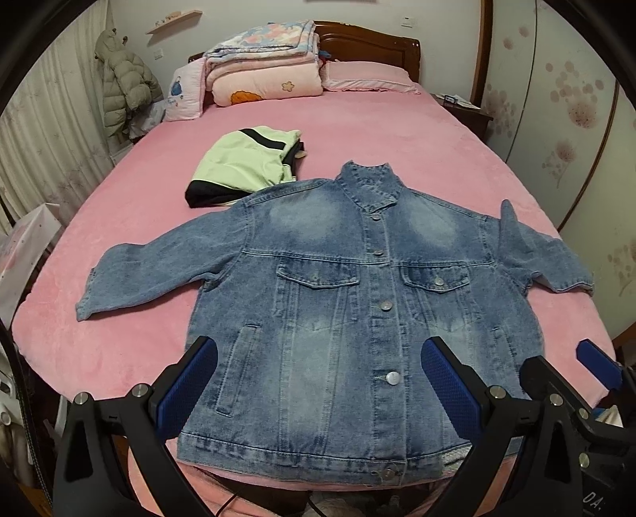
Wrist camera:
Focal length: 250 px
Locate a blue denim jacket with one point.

(357, 302)

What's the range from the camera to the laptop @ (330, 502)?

Not visible

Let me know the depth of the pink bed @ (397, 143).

Around 68 cm

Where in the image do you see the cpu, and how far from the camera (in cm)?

Cpu not found

